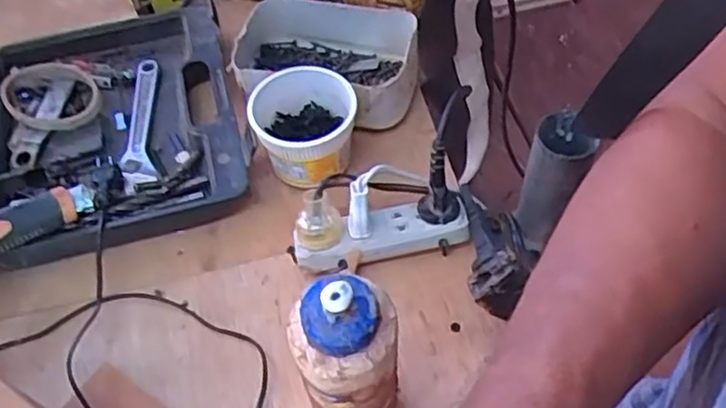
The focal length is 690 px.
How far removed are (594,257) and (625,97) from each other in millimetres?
81

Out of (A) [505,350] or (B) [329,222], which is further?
(B) [329,222]

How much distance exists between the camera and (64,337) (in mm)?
562

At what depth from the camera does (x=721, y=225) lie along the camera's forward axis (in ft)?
0.974

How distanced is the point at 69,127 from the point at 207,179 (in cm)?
16.5

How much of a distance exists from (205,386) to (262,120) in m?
0.247

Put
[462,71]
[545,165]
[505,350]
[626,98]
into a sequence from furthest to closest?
[462,71]
[545,165]
[626,98]
[505,350]

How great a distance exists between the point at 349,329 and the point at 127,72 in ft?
1.671

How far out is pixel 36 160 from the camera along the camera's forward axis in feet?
2.224

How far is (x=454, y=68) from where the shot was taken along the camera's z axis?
3.886 feet

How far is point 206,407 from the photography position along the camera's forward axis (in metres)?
0.527

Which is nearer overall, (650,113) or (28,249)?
(650,113)

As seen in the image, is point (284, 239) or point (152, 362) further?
point (284, 239)

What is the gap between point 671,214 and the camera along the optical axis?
0.290 metres

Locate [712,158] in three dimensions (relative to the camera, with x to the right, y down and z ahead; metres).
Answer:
(0.150, -0.020, 0.294)

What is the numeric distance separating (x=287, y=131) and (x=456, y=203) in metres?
0.177

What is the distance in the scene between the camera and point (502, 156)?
4.660ft

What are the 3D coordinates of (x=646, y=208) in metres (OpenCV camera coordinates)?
(0.121, 0.002, 0.293)

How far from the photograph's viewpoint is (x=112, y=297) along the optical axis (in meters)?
0.587

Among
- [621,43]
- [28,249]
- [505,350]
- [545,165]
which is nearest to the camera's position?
[505,350]

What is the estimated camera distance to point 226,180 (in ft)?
2.037

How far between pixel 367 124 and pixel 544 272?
1.269 ft

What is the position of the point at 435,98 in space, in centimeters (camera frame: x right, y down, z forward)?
(12.8, -18.7, 121.7)
